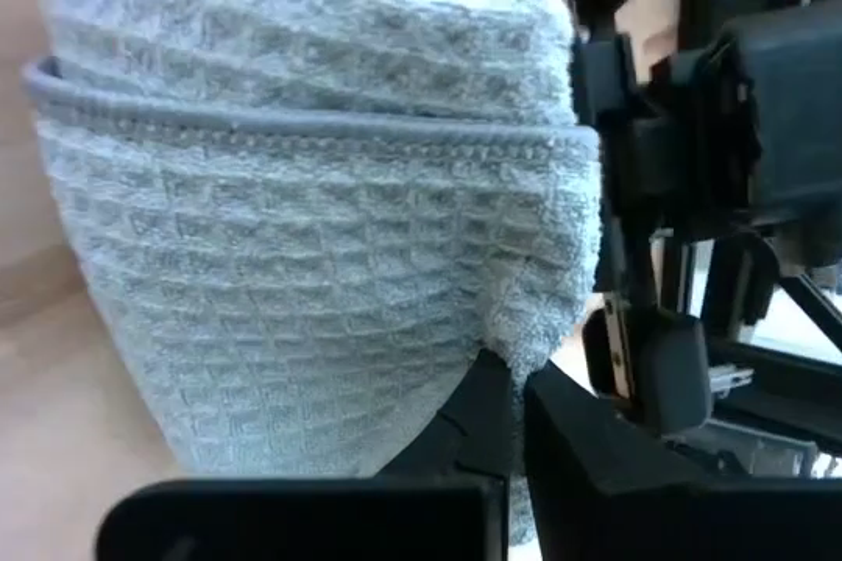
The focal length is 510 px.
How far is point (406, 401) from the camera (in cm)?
11.6
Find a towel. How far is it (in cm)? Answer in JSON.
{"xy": [490, 331], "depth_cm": 10.3}
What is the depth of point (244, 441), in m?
0.114
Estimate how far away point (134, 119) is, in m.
0.081
